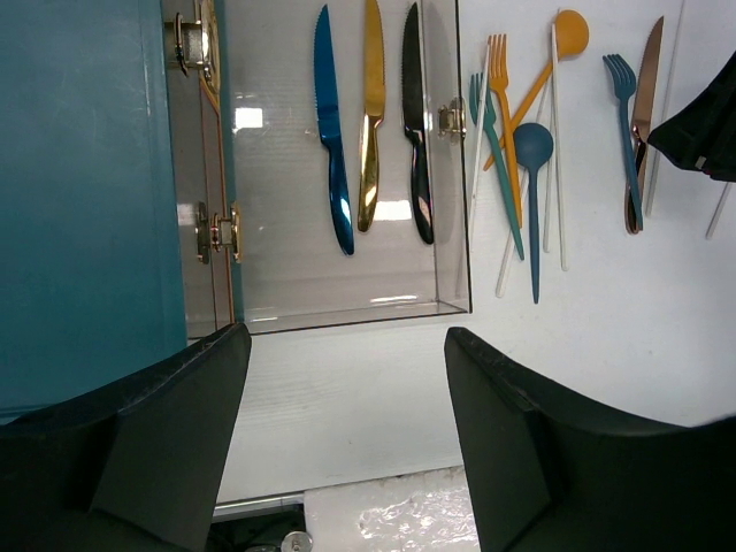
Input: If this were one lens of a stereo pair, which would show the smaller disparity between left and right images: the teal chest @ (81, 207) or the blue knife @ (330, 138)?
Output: the blue knife
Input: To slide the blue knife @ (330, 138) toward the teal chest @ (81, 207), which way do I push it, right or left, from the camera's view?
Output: left
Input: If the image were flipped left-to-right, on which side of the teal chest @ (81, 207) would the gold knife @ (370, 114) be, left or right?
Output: left
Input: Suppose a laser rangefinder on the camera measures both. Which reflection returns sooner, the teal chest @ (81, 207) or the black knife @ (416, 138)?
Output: the teal chest
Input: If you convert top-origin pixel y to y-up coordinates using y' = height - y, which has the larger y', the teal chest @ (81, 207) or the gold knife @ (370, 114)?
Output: the gold knife
